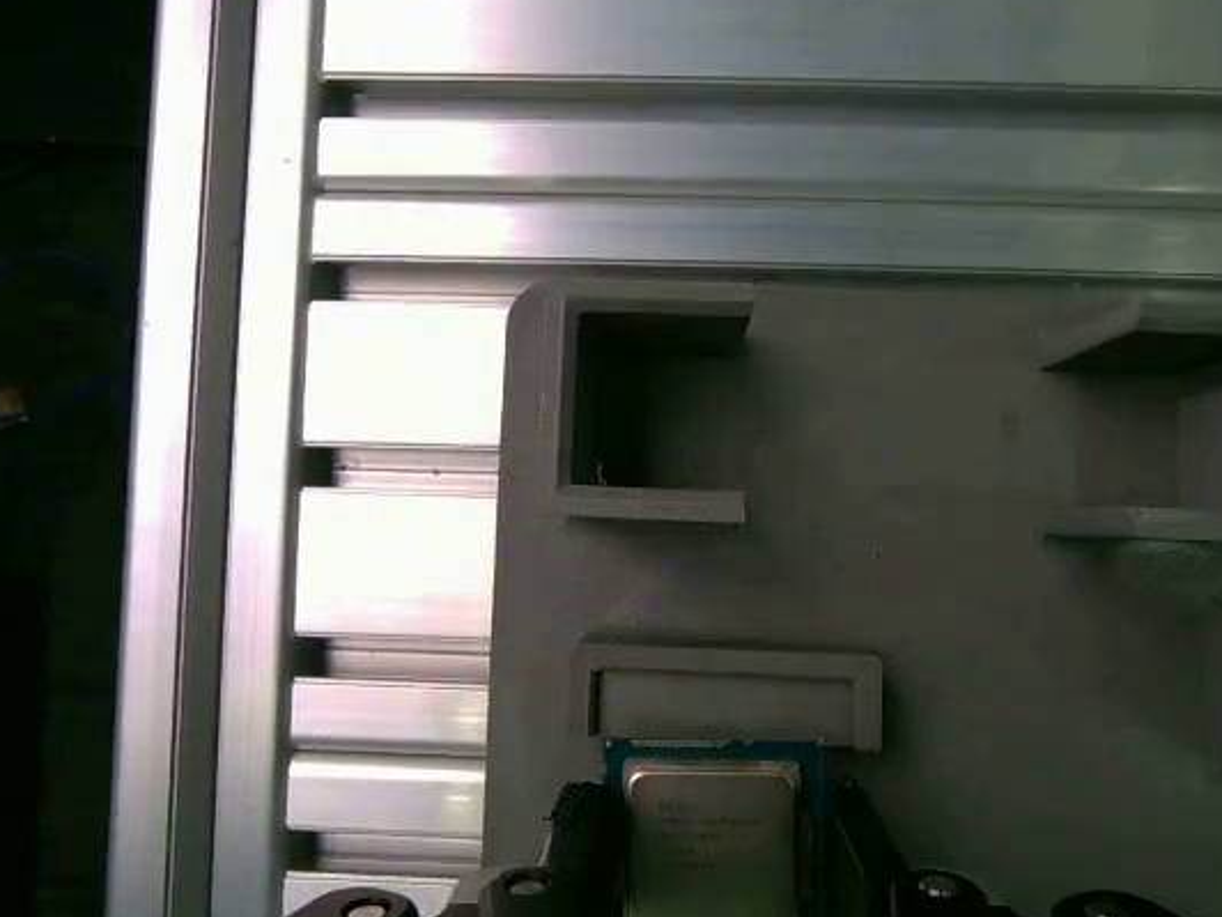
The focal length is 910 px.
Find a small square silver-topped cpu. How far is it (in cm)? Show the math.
Position in the image: (715, 826)
Opposite edges: (628, 857), (798, 857)
Span in pixels = 798 - 628 = 170 px
Real span: about 2.7 cm
Depth = focal length * real span / span in pixels = 910 * 2.7 / 170 = 14.5 cm
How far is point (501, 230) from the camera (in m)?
0.194
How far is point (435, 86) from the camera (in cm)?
19.7
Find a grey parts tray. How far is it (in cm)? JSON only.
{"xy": [1092, 515], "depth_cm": 16.1}
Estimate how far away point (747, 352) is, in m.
0.184
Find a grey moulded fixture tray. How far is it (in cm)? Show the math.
Position in the image: (1209, 412)
Opposite edges: (1194, 295), (1194, 541)
Span in pixels = 541 - 295 = 246 px
Real span: about 4.1 cm
Depth = focal length * real span / span in pixels = 910 * 4.1 / 246 = 15.2 cm
